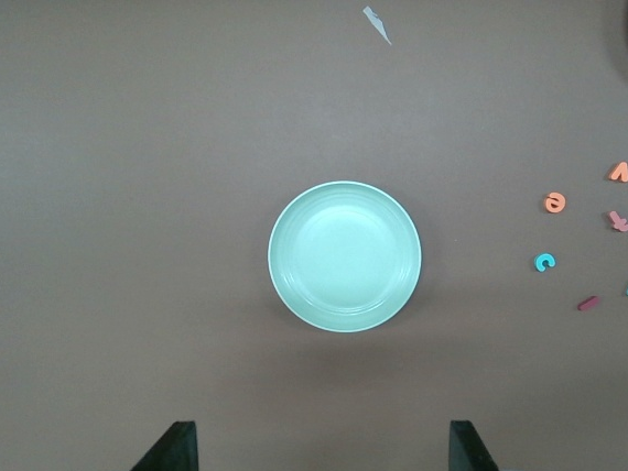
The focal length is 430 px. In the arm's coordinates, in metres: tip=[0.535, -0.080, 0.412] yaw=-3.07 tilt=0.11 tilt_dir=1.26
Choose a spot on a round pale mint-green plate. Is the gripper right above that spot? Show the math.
Round pale mint-green plate: at (344, 252)
Where the gripper would land: (356, 256)
Offset right in the image ~ -0.017 m
Offset up in the image ~ 0.005 m
Image right, in the arm's axes = (cos(yaw), sin(yaw)) = (cos(-3.07), sin(-3.07)) = (-0.997, -0.072)
Image up, in the arm's axes = (-sin(yaw), cos(yaw)) = (0.072, -0.997)
Move = offset right * image right + offset up * image up = -0.017 * (-0.997, -0.072) + 0.005 * (0.072, -0.997) = (0.017, -0.004) m
Goal = tip + move = (0.535, -0.080) + (0.017, -0.004) = (0.552, -0.084) m
Length of the move = sqrt(0.017**2 + (-0.004)**2) = 0.017 m
Lined up (within 0.02 m)? 0.017 < 0.02, so yes
